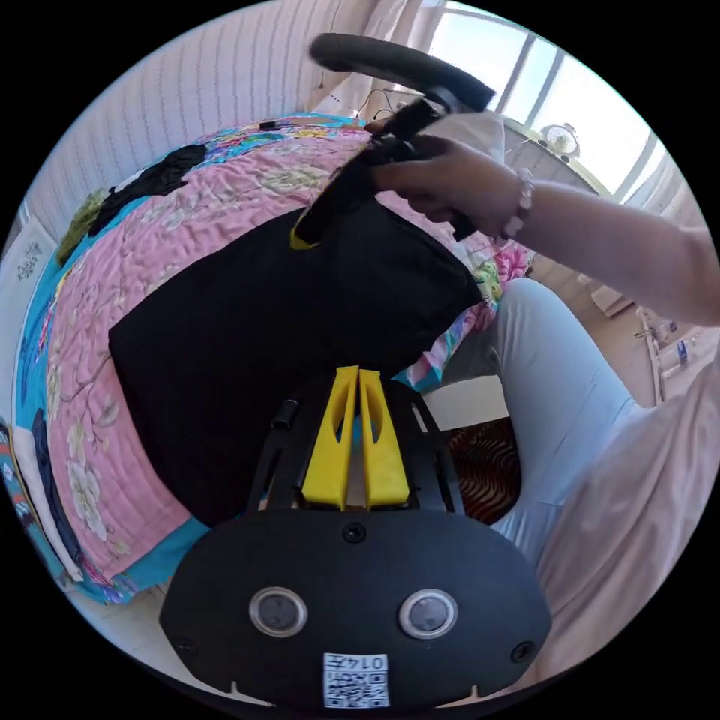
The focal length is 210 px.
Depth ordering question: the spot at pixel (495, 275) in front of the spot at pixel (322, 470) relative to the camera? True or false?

false

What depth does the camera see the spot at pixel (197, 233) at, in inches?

12.2 inches

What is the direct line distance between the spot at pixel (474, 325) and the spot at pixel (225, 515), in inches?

21.9 inches

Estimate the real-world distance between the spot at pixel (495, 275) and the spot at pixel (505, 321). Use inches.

4.6 inches

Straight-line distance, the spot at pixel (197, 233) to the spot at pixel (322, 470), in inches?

20.7 inches

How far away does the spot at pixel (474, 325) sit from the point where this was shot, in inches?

16.5 inches

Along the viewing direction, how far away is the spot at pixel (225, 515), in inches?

7.8 inches

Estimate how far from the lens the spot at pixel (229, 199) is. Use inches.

14.6 inches

